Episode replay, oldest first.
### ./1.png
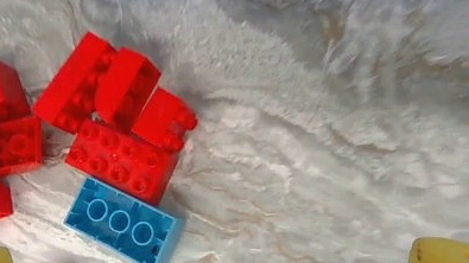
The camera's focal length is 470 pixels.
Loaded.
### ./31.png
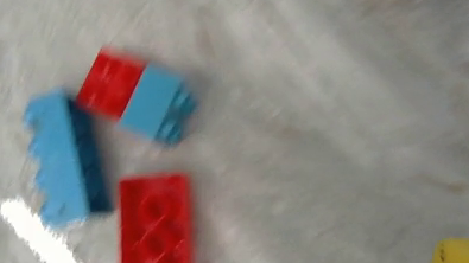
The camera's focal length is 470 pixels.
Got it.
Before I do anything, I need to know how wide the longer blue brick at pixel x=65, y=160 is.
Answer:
about 34 millimeters
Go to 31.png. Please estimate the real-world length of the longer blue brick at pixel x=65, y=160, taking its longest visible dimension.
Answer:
about 63 millimeters
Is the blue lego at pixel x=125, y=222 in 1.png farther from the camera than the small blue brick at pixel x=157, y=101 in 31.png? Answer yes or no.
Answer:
yes
